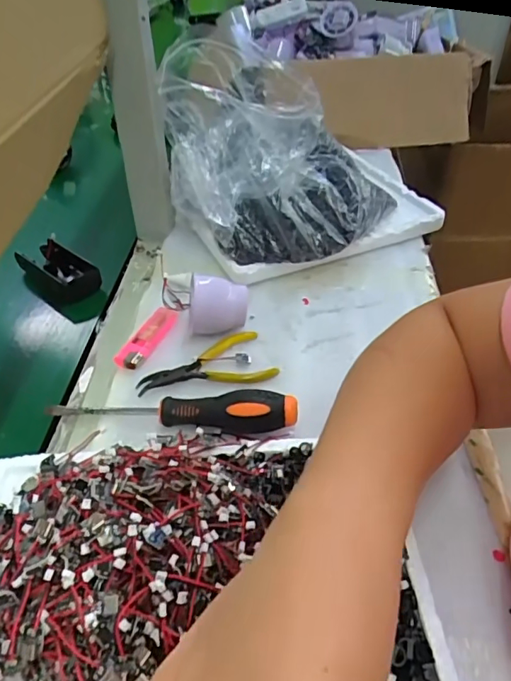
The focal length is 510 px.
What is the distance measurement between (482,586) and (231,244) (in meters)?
0.367

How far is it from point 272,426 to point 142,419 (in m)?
0.103

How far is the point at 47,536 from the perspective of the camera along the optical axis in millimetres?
271

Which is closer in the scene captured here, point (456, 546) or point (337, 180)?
point (456, 546)

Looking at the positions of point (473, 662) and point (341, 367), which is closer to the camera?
point (473, 662)

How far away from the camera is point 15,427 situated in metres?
0.850

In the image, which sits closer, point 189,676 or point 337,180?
point 189,676

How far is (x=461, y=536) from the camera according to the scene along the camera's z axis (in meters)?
0.336

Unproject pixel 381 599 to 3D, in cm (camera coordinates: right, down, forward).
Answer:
(4.9, 10.1, 19.8)

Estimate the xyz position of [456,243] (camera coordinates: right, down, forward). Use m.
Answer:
(0.426, -0.204, 1.077)

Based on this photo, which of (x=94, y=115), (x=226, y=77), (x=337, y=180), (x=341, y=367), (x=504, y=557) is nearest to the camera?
(x=504, y=557)

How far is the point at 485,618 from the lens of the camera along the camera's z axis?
296mm

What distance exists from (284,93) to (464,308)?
330 millimetres

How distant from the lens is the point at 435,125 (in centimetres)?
85.9

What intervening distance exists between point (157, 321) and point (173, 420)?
4.76 inches

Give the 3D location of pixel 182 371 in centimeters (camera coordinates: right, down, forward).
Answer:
(-6.2, 2.6, 43.3)

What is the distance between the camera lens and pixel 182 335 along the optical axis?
0.476 m

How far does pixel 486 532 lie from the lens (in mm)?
337

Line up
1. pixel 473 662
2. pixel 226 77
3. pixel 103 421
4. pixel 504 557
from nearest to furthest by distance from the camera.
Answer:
pixel 473 662, pixel 504 557, pixel 103 421, pixel 226 77

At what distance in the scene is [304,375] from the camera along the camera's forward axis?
0.442 m

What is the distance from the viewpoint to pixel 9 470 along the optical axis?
1.141 feet

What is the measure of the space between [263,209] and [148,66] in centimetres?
17.4

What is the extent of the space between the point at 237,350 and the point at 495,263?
2.784ft
